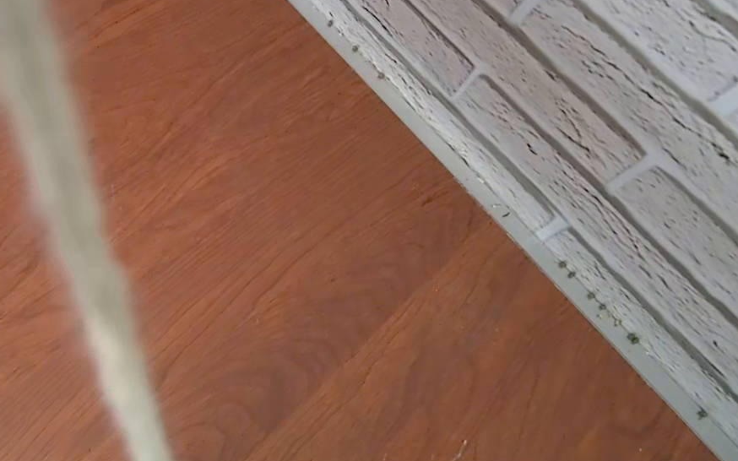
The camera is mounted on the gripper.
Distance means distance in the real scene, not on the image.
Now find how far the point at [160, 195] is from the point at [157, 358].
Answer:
12.3cm
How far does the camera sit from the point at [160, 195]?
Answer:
43.0cm
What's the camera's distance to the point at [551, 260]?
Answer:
56.0cm
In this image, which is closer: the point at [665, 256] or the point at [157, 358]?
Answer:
the point at [157, 358]
